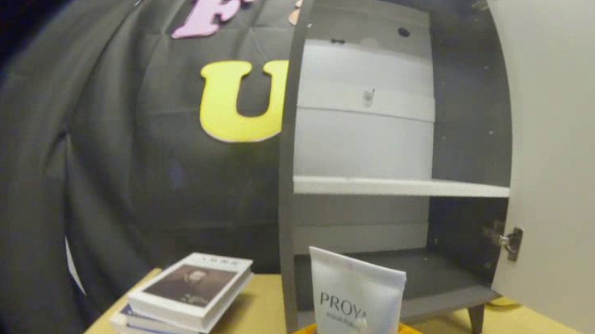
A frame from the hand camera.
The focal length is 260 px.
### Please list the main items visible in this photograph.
Open cabinet, stacked books, tube, fabric backdrop, letter decorations, table

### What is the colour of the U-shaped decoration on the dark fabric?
Yellow

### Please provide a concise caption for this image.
An open cabinet beside stacked books and a PROYA tube

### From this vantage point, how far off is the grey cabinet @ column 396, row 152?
60.7 centimeters.

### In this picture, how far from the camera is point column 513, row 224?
29.6 centimeters.

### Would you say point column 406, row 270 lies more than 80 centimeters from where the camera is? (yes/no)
No.

